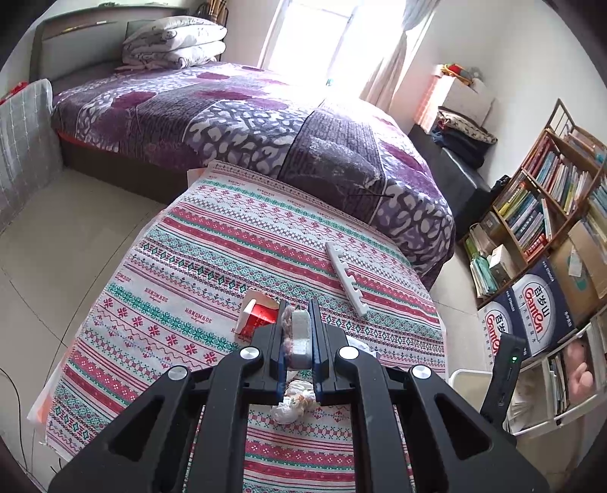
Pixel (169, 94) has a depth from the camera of 587 millimetres.
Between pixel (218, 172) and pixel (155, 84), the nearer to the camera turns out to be pixel (218, 172).
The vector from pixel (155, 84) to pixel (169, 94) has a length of 291 millimetres.
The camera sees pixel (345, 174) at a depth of 552 millimetres.
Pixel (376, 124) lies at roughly 994 millimetres from the camera.
